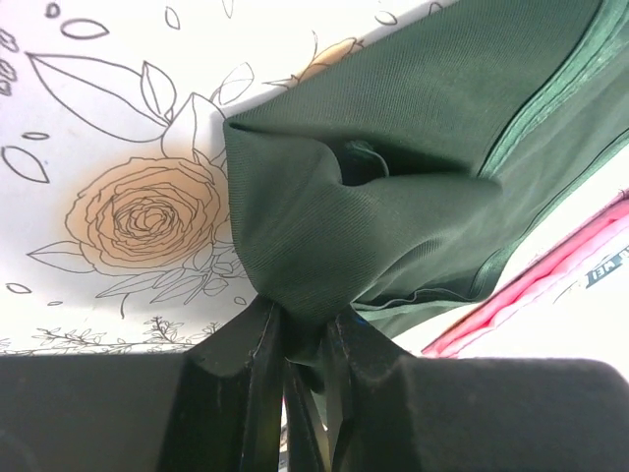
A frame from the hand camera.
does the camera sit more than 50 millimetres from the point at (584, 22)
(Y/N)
Y

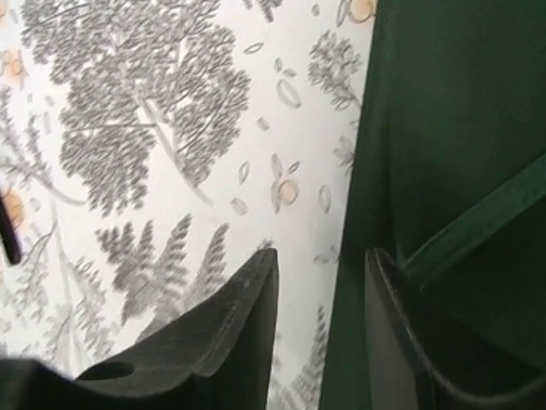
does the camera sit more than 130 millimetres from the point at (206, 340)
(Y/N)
N

